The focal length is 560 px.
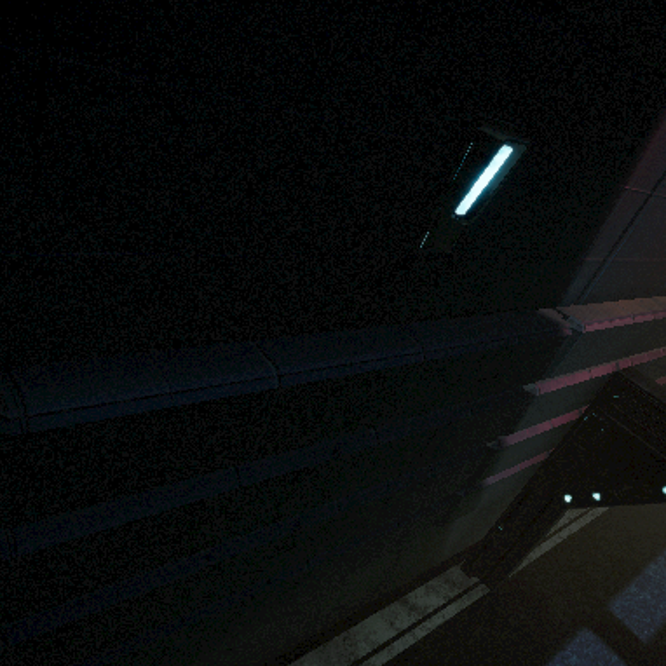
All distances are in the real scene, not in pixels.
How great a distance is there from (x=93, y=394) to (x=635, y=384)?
26.4 feet

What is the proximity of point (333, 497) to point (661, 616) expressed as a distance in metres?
10.7

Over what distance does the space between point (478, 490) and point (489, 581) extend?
364cm

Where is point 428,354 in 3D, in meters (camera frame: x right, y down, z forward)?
(0.76, 0.19, 4.59)

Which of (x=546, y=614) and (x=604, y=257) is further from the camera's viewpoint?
(x=546, y=614)

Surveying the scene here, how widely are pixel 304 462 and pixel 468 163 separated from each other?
2.47 meters

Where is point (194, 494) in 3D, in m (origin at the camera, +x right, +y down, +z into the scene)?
(-0.95, 1.11, 3.68)

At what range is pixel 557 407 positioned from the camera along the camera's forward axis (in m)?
7.94

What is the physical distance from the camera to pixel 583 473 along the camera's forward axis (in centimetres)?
909

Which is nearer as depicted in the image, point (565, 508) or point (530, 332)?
point (530, 332)

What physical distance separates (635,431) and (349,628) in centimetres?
537

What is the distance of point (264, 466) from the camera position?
4111 mm

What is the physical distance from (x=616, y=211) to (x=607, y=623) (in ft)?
30.3

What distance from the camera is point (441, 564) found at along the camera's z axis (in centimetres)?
1080

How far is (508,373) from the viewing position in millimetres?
5927

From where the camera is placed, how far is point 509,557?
1034cm

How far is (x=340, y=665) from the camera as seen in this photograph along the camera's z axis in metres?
8.24

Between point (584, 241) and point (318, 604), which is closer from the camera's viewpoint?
point (584, 241)

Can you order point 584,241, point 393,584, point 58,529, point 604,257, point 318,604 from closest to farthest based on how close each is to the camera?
point 58,529
point 584,241
point 604,257
point 318,604
point 393,584

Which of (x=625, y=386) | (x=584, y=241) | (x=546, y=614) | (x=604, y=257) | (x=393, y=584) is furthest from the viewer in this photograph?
(x=546, y=614)

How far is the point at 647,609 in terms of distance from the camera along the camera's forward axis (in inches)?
470

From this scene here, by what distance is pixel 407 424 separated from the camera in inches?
208

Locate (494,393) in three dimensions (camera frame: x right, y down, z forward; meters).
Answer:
(1.69, 0.66, 6.02)
